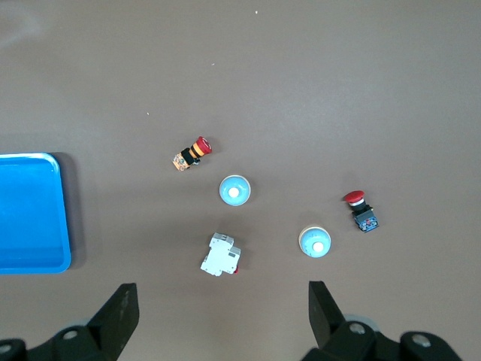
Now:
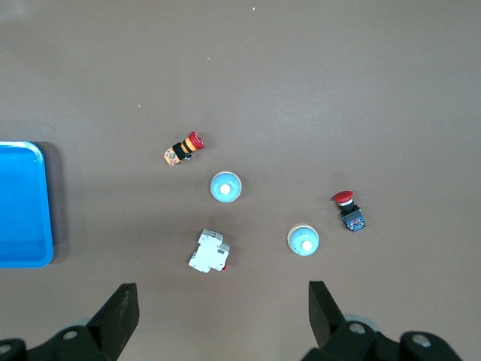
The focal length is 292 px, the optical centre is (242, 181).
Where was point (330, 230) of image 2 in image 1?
[342, 231]
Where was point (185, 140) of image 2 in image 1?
[193, 145]
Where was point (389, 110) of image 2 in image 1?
[399, 107]
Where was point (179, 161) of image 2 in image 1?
[188, 166]
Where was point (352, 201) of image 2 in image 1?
[363, 201]
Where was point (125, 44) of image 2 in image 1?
[133, 55]
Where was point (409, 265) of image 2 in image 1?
[427, 266]
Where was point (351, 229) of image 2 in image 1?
[363, 229]
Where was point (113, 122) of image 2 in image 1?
[124, 130]
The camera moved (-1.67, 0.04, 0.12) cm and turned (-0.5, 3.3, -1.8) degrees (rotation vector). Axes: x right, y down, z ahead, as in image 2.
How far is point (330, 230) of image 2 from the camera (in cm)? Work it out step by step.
Same point in image 1: (342, 231)
Lens distortion: small
Without the rotation = (342, 231) rotated by (0.5, -3.3, 1.8) degrees = (322, 230)
Shift in x = 322 - 330 = -8 px, too small to triangulate
Estimated depth ≈ 61.2 cm
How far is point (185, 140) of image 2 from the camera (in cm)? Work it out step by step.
Same point in image 1: (193, 145)
Lens distortion: small
Without the rotation = (193, 145) rotated by (0.5, -3.3, 1.8) degrees = (177, 140)
Shift in x = 177 - 185 = -8 px, too small to triangulate
Estimated depth ≈ 56.5 cm
